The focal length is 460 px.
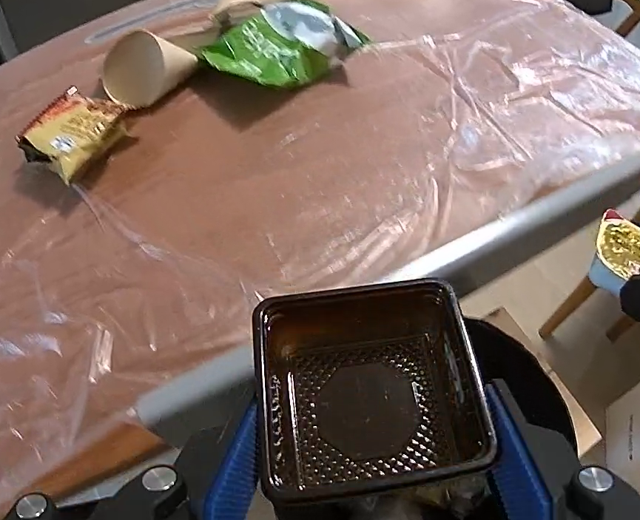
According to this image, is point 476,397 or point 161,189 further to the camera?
point 161,189

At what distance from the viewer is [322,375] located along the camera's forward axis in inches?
4.68

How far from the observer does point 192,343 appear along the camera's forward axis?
18.0 cm

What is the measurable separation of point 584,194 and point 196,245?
0.630 ft

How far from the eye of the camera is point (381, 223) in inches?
8.36

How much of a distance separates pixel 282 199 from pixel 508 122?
0.150 metres

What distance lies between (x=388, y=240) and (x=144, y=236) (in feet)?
0.393

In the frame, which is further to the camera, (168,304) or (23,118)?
(23,118)

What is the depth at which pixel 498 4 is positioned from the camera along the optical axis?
0.382 meters

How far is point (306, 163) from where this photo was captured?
241 millimetres

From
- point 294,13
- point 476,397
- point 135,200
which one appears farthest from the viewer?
point 294,13

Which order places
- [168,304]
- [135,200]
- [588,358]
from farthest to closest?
1. [588,358]
2. [135,200]
3. [168,304]

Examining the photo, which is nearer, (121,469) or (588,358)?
(121,469)

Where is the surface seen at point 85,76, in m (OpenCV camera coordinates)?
(-0.203, -0.156, 0.328)

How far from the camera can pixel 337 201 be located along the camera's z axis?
0.223m

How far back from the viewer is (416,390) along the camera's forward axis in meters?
0.112

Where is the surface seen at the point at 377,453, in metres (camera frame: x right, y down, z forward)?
(0.013, 0.047, 0.103)

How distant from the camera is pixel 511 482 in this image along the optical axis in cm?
8.2

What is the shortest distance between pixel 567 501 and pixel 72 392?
18.4 centimetres

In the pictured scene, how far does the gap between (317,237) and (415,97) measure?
12.9 centimetres

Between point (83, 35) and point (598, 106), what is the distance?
1.574 feet

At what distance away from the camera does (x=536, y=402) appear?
0.331m

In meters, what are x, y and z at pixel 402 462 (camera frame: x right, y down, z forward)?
(0.019, 0.049, 0.101)
